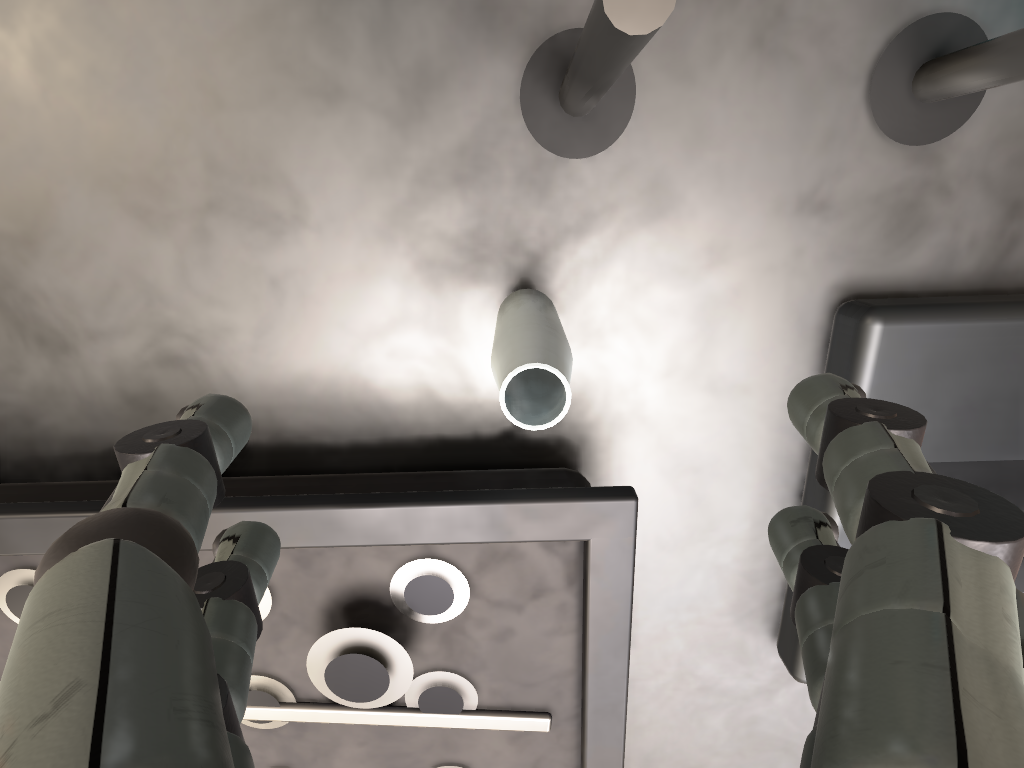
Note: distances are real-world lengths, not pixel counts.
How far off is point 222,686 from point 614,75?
205 mm

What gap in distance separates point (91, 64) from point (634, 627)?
48.2 cm

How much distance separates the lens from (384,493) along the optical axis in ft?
0.905

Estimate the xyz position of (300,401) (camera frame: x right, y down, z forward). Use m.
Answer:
(-0.135, 0.011, 0.329)

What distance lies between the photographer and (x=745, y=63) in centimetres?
26.5

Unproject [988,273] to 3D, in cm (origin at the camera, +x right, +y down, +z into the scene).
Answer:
(27.7, -6.4, 30.0)

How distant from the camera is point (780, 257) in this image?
0.297 meters

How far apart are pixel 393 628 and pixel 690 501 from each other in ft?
0.682

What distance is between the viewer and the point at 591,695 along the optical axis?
0.309 m

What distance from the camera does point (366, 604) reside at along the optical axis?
30.2cm

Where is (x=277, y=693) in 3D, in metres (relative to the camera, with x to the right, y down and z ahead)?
(-0.147, 0.194, 0.323)

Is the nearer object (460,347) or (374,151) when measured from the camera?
(374,151)

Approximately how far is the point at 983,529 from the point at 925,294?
31.1cm

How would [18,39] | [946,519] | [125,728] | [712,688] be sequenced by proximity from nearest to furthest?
[125,728] → [946,519] → [18,39] → [712,688]

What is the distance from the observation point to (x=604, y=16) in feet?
0.451

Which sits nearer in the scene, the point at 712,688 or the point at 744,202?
the point at 744,202

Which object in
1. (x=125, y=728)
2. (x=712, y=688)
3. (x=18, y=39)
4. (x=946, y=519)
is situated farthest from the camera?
(x=712, y=688)

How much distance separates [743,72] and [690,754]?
0.501m

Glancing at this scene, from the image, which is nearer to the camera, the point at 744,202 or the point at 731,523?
the point at 744,202

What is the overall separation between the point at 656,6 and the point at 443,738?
398 mm

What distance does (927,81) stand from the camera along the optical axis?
254mm

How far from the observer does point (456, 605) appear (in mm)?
299

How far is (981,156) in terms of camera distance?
10.98 inches
